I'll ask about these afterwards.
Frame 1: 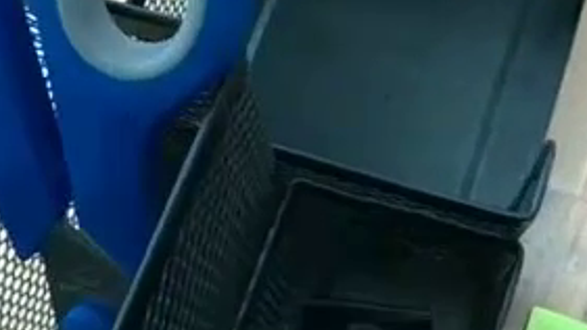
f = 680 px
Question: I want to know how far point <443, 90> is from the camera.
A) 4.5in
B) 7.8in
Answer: B

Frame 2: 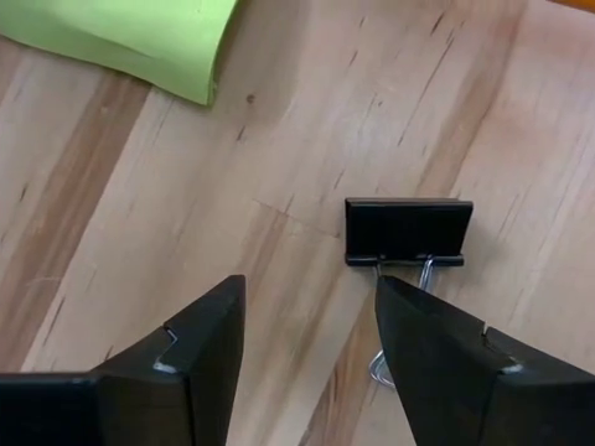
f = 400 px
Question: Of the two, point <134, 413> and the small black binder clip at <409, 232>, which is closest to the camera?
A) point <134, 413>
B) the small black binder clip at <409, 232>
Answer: A

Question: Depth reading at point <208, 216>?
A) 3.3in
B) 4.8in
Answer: B

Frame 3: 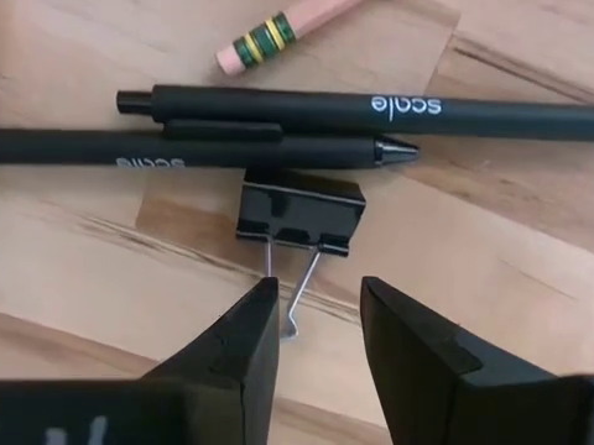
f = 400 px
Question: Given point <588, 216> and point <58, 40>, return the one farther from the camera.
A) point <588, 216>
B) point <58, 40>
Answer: A

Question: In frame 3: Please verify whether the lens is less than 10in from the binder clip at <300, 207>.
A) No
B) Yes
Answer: B

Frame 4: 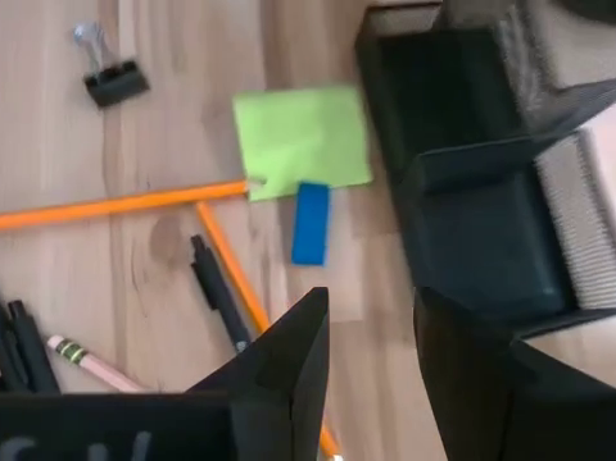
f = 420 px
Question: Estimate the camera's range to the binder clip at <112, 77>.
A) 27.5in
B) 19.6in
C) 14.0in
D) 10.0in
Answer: D

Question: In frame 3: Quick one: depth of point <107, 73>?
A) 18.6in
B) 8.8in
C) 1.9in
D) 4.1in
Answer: D

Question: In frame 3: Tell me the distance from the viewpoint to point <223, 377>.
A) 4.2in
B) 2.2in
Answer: B

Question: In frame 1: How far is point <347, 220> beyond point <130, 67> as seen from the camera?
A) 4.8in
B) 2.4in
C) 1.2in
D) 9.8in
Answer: B

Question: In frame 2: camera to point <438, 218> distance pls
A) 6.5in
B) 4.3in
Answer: B

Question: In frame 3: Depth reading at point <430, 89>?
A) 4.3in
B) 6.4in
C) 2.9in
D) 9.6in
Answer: A

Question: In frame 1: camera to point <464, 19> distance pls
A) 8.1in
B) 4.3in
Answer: A

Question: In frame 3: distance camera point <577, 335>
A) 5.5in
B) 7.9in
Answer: A

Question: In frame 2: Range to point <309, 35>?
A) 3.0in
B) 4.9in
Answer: B

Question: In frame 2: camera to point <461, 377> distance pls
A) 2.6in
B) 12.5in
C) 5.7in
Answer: A

